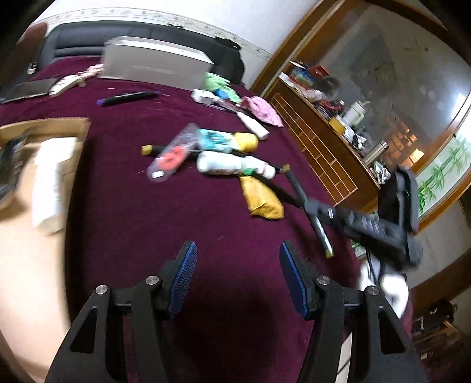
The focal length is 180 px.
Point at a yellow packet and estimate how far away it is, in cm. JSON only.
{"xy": [262, 200], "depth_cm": 25.9}
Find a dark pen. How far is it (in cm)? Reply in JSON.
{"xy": [126, 98], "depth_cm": 26.9}
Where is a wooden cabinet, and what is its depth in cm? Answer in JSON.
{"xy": [317, 141], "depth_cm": 95.5}
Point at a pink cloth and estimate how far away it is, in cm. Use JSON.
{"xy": [262, 110], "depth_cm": 49.6}
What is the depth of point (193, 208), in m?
0.228
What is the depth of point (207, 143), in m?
0.292
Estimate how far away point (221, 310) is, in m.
0.168
